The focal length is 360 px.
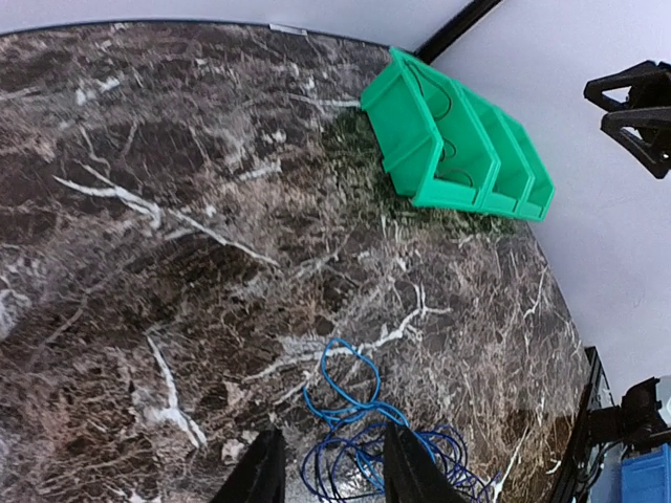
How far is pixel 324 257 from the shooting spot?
0.287 metres

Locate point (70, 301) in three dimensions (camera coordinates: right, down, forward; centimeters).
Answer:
(-14.7, 2.8, 16.9)

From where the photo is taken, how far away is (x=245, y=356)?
0.219 m

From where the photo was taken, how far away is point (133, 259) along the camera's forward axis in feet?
0.659

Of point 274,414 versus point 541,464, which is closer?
point 274,414

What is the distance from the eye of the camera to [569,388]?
464 mm

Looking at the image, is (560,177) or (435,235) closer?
(435,235)

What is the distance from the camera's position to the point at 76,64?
218 millimetres

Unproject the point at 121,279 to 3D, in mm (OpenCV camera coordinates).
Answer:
(-123, 16, 192)

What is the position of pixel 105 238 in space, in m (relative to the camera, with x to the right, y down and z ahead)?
(-0.137, -0.009, 0.194)

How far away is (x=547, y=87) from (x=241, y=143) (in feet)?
1.935

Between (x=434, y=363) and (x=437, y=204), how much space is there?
0.162m

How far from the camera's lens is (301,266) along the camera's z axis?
27.1cm

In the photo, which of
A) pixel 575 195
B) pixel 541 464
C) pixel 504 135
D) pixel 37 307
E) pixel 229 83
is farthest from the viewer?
pixel 575 195

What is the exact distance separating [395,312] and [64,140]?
297mm

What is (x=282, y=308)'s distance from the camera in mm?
248

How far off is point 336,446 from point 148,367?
0.446ft

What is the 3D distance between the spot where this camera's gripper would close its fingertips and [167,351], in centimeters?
13.9

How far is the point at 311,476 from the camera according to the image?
0.680ft

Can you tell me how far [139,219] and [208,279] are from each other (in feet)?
0.198

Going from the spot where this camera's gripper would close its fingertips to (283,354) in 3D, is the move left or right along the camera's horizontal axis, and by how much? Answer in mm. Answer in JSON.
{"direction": "left", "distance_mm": 31}

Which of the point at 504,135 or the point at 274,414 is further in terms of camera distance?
the point at 504,135

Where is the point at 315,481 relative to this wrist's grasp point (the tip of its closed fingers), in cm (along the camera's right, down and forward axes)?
(-1.0, 9.8, 11.5)

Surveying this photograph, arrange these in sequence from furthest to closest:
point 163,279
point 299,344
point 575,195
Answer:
point 575,195 → point 299,344 → point 163,279

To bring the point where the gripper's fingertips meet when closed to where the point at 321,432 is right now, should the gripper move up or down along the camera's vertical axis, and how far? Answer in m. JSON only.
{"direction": "down", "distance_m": 0.068}

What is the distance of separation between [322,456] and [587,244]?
0.640 m

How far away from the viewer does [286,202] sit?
0.943 feet
